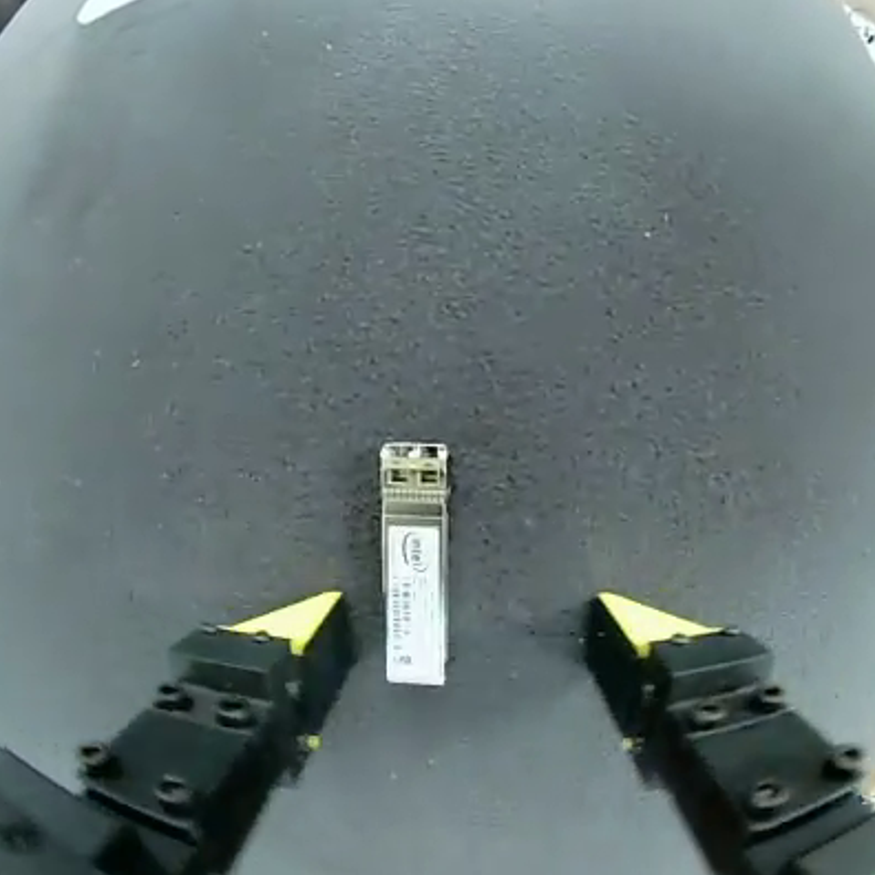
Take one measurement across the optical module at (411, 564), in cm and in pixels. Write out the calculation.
True size: about 1.4 cm
Edges: (381, 564), (447, 564)
Size in pixels = 447 - 381 = 66 px
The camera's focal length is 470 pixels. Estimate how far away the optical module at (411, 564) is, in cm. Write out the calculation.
Depth = focal length * true size / size in pixels = 470 * 1.4 / 66 = 10.0 cm
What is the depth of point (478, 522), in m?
0.098
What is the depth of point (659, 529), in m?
0.097
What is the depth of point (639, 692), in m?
0.072
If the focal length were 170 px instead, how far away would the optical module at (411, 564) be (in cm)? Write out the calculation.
Depth = focal length * true size / size in pixels = 170 * 1.4 / 66 = 3.6 cm
